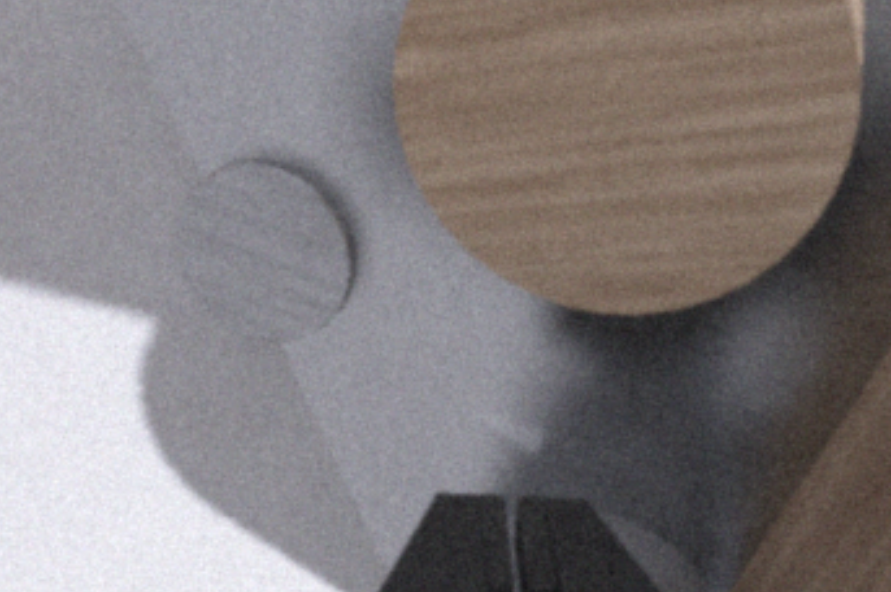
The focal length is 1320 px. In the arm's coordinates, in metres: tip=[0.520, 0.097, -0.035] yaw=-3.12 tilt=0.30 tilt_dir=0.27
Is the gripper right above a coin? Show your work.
Coin: pixel (266, 250)
Going straight down, the gripper lands at: (553, 415)
Offset right in the picture ≈ -0.030 m
Offset up in the picture ≈ 0.013 m
Picture right, in the arm's axes = (cos(yaw), sin(yaw)) = (cos(-3.12), sin(-3.12)) = (-1.000, -0.022)
Picture up, in the arm's axes = (-sin(yaw), cos(yaw)) = (0.022, -1.000)
Move = offset right * picture right + offset up * picture up = -0.030 * (-1.000, -0.022) + 0.013 * (0.022, -1.000) = (0.030, -0.012) m
New position = tip + move = (0.520, 0.097) + (0.030, -0.012) = (0.550, 0.085) m
Length of the move = sqrt(0.030^2 + (-0.012)^2) = 0.032 m
Lined up (within 0.02 m)? 0.032 >= 0.02, so no
